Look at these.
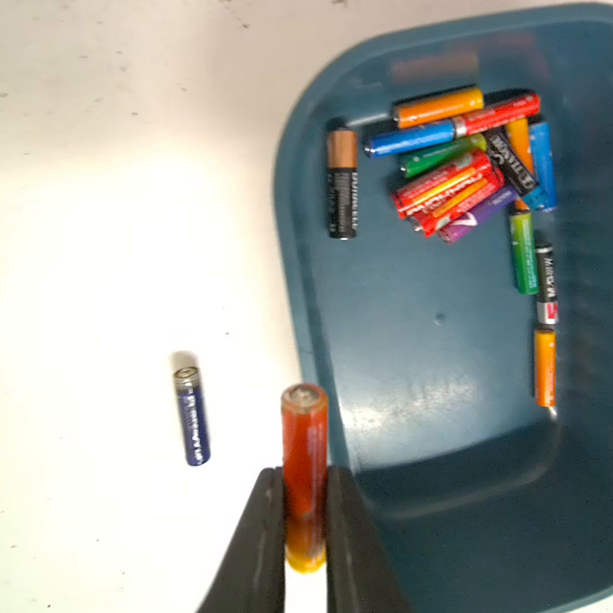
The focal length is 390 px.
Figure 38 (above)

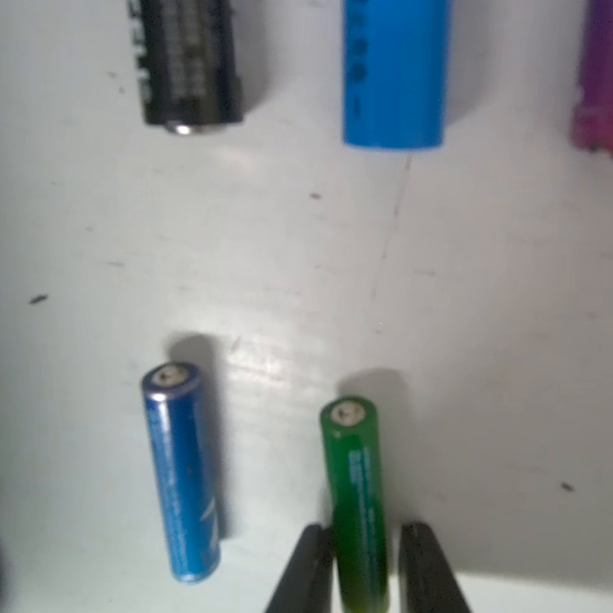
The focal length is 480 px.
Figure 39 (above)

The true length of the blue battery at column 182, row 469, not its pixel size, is 4 centimetres.
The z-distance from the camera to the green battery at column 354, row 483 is 8 centimetres.
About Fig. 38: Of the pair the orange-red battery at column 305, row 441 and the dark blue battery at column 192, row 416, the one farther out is the dark blue battery.
